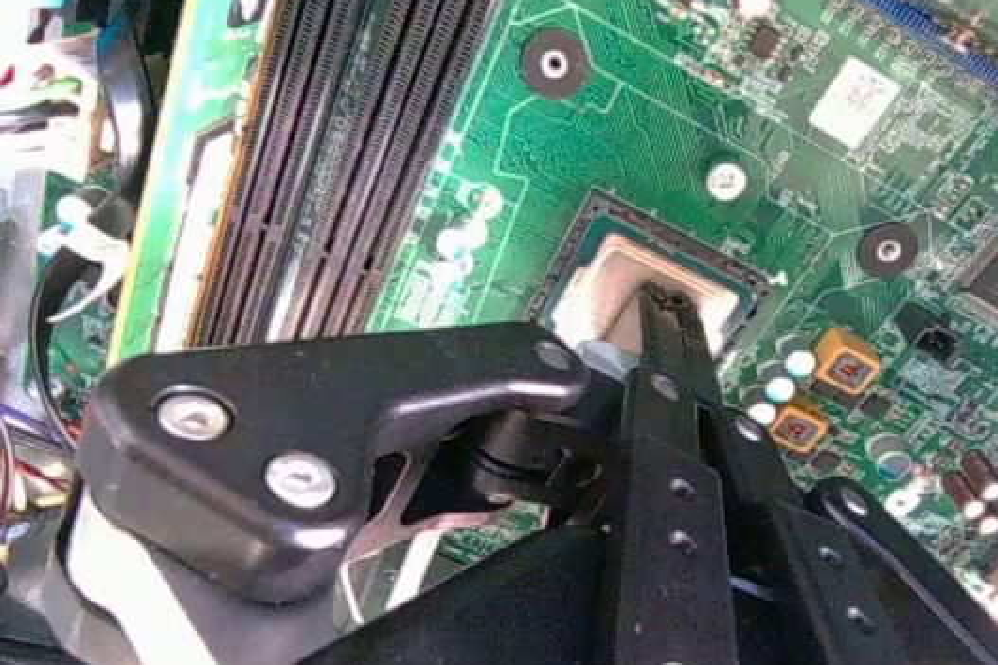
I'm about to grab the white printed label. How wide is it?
11 millimeters
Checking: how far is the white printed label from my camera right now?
134 millimeters
